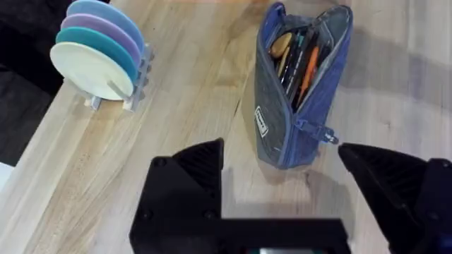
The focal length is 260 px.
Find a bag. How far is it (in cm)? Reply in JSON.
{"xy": [291, 131], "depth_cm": 28.4}
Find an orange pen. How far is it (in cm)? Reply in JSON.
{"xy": [314, 55], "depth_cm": 37.6}
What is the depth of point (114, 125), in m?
0.41
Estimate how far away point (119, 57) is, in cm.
35.3
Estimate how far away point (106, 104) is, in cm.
42.8
